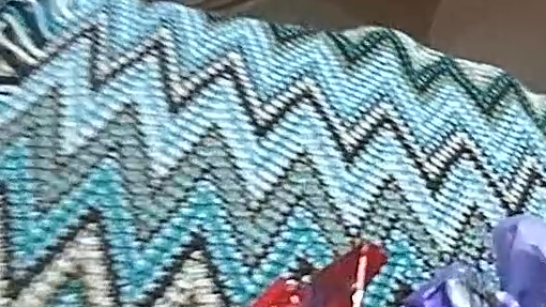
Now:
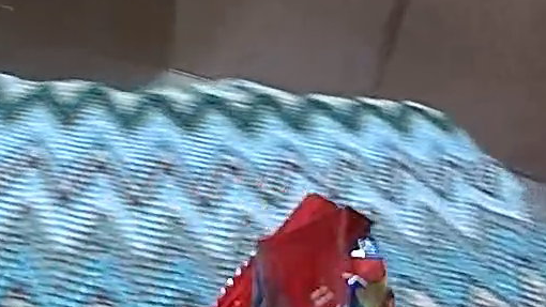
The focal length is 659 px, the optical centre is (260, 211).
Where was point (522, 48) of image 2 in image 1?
out of view
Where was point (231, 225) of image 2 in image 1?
out of view
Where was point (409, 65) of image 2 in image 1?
out of view
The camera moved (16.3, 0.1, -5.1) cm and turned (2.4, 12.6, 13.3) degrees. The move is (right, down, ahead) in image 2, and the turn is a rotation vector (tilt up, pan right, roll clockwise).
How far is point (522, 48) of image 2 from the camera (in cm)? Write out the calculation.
In image 1: out of view, so can't triangulate
Depth by eye: about 115.1 cm
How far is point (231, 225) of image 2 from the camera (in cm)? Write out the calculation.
In image 1: out of view, so can't triangulate
Depth by eye: about 38.2 cm
